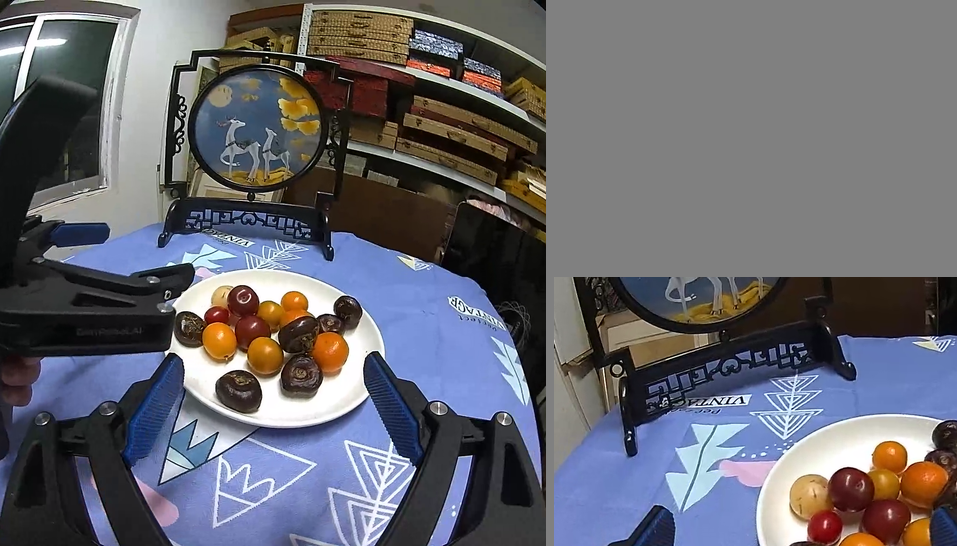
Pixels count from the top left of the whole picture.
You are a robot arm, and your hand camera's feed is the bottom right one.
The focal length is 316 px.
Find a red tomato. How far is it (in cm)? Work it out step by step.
Position in the image: (824, 527)
Opposite edges: (808, 521), (842, 531)
Size in the image = √((842 - 808)² + (531 - 521)²) = 35 px
True size ≈ 2.7 cm
Distance from the camera = focal length · true size / size in the image = 316 · 2.7 / 35 = 24.4 cm
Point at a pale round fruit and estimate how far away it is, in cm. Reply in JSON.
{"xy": [809, 490], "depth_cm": 26.3}
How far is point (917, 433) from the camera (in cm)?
34.1
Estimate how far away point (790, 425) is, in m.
0.423
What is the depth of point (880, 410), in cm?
43.4
